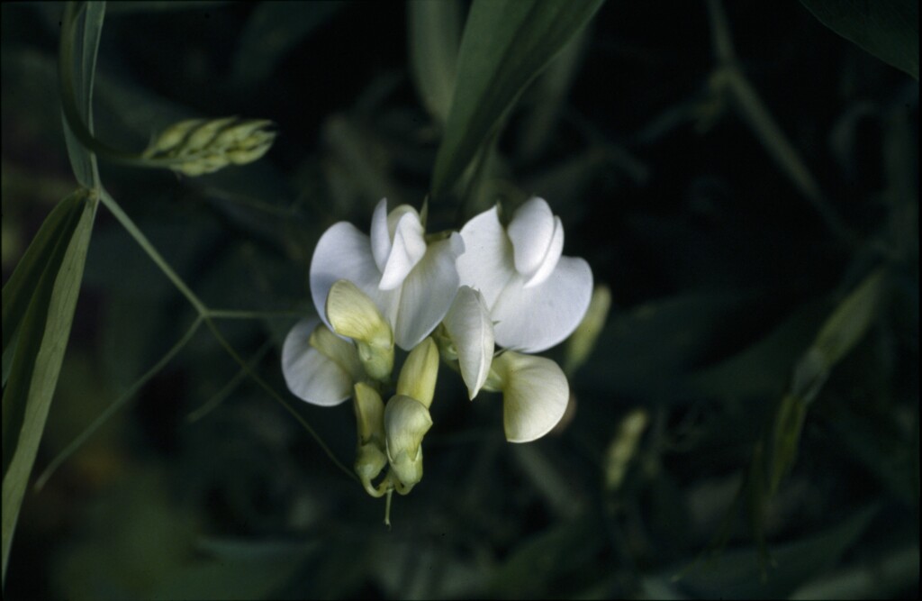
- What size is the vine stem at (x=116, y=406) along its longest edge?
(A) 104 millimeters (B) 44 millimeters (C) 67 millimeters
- (B)
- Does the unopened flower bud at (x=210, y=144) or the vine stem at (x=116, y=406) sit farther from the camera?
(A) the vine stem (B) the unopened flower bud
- (A)
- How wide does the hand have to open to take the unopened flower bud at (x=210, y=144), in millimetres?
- 9 millimeters
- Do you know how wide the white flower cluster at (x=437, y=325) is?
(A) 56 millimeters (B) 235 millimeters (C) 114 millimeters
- (A)
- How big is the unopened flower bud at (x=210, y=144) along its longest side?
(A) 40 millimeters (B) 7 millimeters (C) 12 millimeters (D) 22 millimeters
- (D)
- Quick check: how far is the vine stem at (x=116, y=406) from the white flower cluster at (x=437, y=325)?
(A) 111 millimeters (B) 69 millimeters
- (B)
